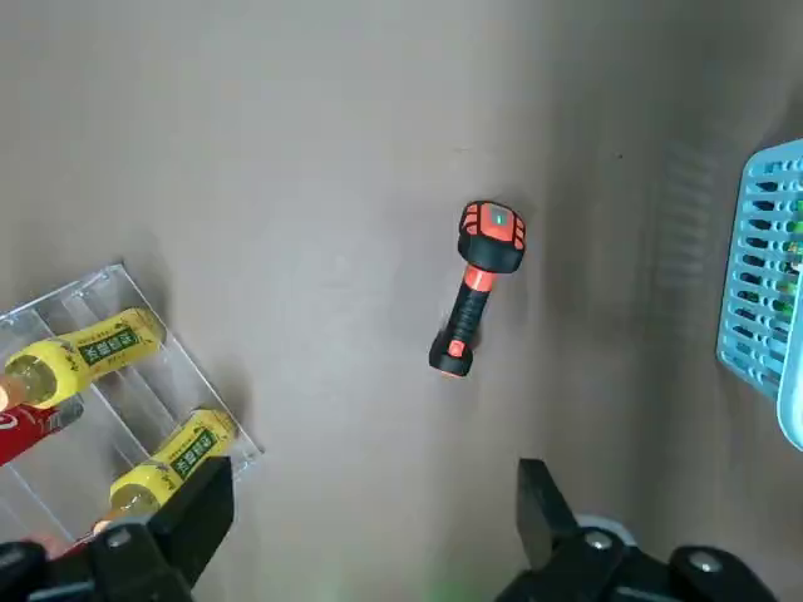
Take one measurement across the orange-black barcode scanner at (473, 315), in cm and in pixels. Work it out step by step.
Physical size ≈ 19.6 cm
Opposite edges: (460, 376), (499, 204)
Apparent size = √((499 - 460)² + (376 - 204)²) = 176 px
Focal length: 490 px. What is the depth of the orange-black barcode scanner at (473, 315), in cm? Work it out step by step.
Distance = focal length · physical size / apparent size = 490 · 19.6 / 176 = 54.6 cm
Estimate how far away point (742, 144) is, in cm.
54.1
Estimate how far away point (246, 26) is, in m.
0.544
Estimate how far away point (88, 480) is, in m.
0.676
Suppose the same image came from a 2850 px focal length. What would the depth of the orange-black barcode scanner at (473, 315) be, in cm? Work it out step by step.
Distance = focal length · physical size / apparent size = 2850 · 19.6 / 176 = 317.4 cm
